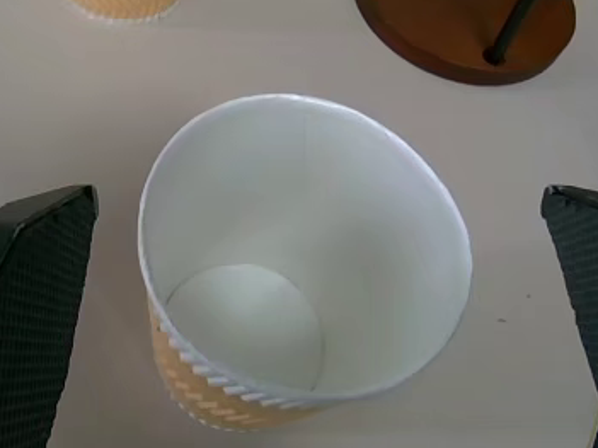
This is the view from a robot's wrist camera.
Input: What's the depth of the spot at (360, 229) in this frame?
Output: The spot at (360, 229) sits about 18.6 cm away.
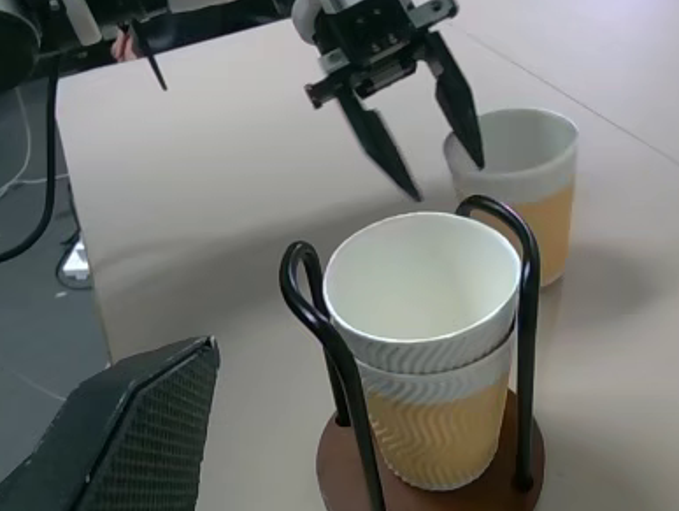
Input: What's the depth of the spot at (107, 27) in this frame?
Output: The spot at (107, 27) sits about 38.8 cm away.
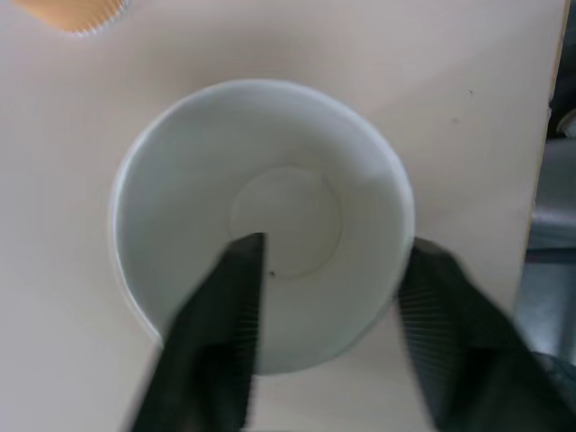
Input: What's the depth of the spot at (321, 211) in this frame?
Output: The spot at (321, 211) sits about 15.6 cm away.
